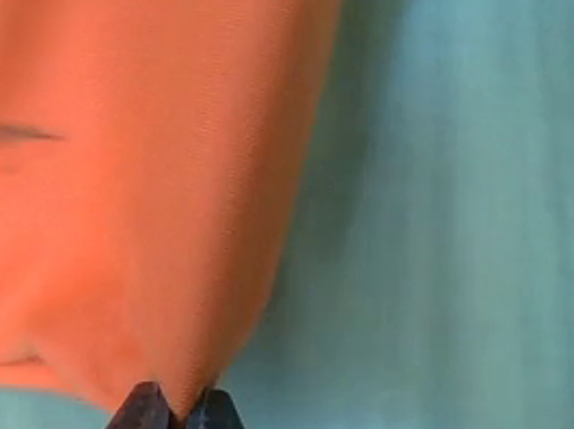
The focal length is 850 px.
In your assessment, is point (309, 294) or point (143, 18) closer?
point (143, 18)

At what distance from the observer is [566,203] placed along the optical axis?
18.2 centimetres

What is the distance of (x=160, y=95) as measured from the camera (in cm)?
16.6

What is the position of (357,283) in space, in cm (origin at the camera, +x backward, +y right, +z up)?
(-19.1, 1.5, -1.6)

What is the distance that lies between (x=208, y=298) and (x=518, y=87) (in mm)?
80

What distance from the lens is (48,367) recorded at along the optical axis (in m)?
0.188

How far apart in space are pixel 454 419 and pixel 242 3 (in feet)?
0.329

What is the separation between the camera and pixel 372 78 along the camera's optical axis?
18.7 centimetres

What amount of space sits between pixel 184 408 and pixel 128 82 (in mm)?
75

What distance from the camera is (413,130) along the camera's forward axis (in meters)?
0.186

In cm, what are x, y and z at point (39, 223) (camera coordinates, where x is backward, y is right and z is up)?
(-18.3, -5.4, -0.2)

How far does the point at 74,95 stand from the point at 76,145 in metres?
0.010

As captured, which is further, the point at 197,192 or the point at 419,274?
the point at 419,274

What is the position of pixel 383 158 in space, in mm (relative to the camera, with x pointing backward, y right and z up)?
(-188, 20, 12)

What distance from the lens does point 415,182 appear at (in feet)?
0.613

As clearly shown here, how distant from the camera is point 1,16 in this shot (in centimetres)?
17.8

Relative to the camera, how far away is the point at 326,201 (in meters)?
0.190

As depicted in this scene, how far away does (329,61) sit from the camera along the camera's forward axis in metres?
0.188

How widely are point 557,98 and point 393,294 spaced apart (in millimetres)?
53
